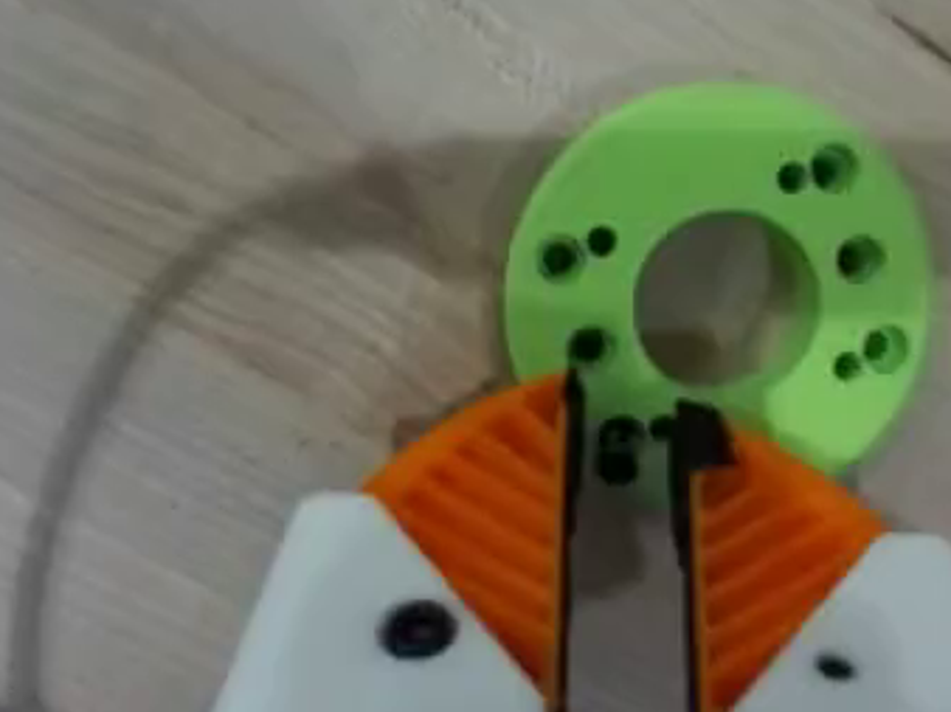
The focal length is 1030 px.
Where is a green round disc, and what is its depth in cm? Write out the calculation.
Position in the image: (716, 147)
Opposite edges: (505, 306), (930, 260)
Apparent size = sqrt((930 - 505)^2 + (306 - 260)^2) = 427 px
True size: about 8.6 cm
Depth = focal length * true size / apparent size = 1030 * 8.6 / 427 = 20.7 cm
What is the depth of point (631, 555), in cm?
22.8
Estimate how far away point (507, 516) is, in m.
0.166
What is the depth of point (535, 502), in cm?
16.8
